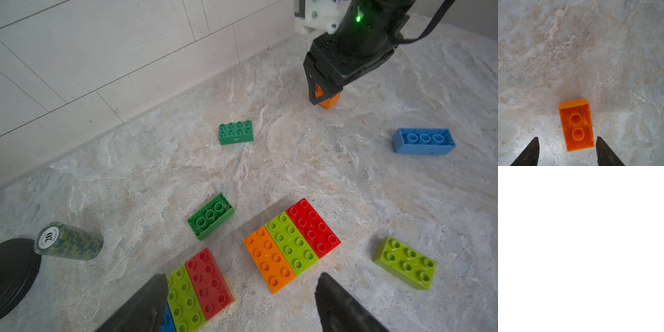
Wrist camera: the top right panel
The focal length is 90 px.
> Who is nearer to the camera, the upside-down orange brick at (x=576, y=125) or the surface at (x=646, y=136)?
the upside-down orange brick at (x=576, y=125)
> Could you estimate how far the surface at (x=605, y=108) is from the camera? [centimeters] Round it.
13 cm
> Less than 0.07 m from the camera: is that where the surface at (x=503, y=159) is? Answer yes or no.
no
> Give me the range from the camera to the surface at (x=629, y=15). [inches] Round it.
5 in
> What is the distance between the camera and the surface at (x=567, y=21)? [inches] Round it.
5 in
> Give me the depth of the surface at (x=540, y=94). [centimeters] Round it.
11 cm
